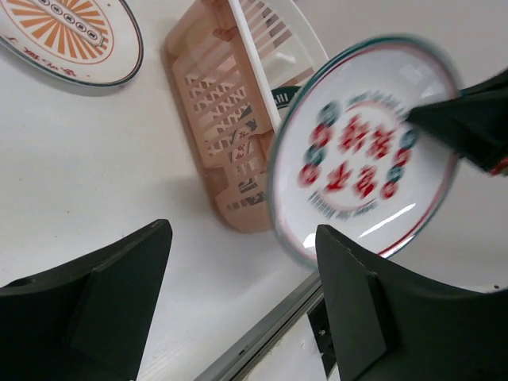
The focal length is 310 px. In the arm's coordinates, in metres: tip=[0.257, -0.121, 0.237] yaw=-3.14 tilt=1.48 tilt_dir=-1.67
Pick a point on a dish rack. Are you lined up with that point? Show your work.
Dish rack: pixel (232, 51)
Going straight down, the gripper lands at: (54, 296)
Error right in the picture ≈ 0.058 m
Error up in the picture ≈ 0.286 m
Picture right, in the arm's axes = (cos(yaw), sin(yaw)) = (cos(-3.14), sin(-3.14)) = (-1.000, -0.002)
Picture up, in the arm's axes = (-sin(yaw), cos(yaw)) = (0.002, -1.000)
Move = error right · picture right + error up · picture up = 0.058 · (-1.000, -0.002) + 0.286 · (0.002, -1.000) = (-0.057, -0.286) m
Goal = tip + move = (0.257, -0.121) + (-0.057, -0.286) = (0.200, -0.407) m
Distance to move = √((-0.057)² + (-0.286)²) = 0.292 m
Lined up (within 0.02 m)? 0.292 ≥ 0.02, so no
